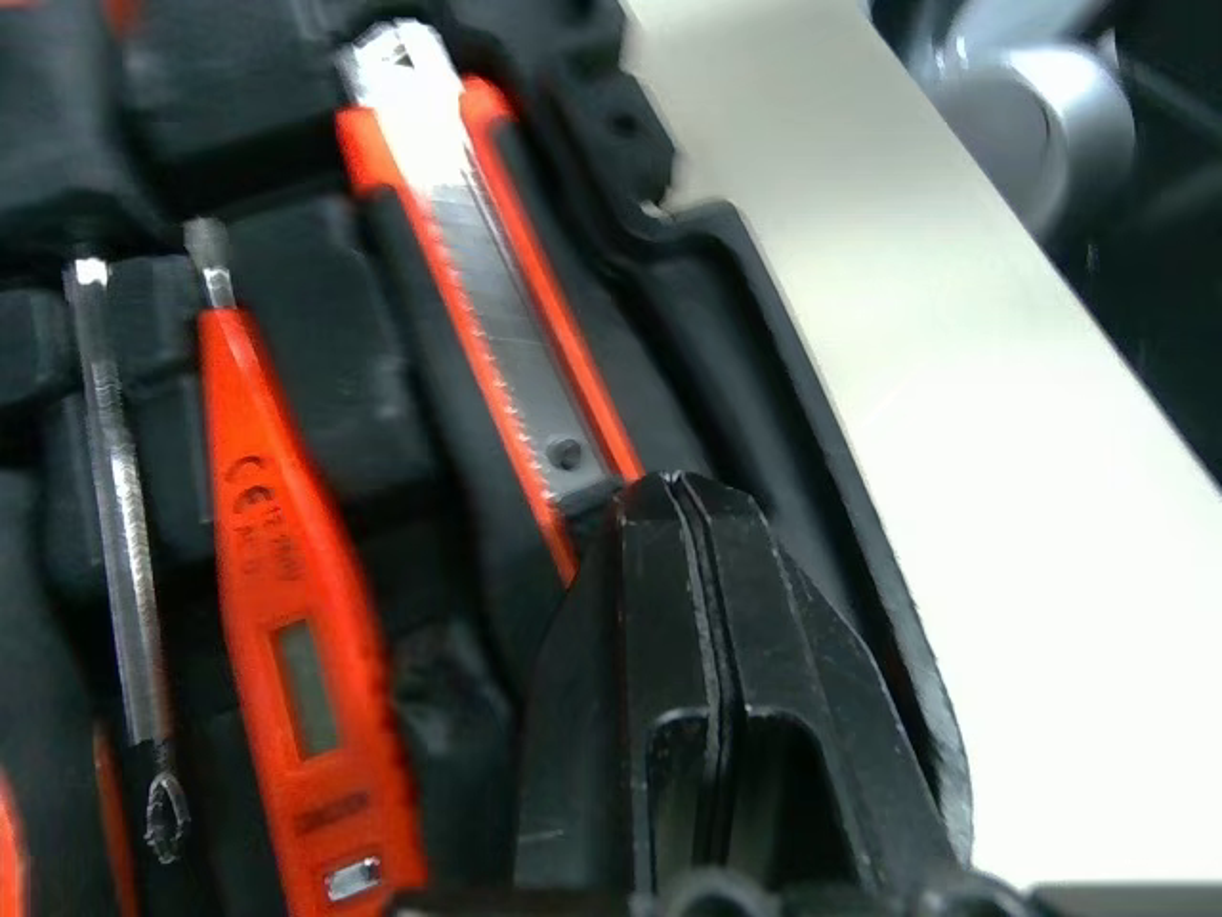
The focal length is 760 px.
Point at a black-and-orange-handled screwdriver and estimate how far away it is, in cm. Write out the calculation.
Location: (302, 640)
Edge pixels: (220, 582), (354, 552)
Size in pixels = sqrt((354 - 220)^2 + (582 - 552)^2) = 137 px
Physical size ≈ 1.7 cm
Depth = focal length * physical size / size in pixels = 760 * 1.7 / 137 = 9.4 cm
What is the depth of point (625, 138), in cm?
12.0
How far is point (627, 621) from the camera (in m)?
0.065
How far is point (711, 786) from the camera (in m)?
0.061
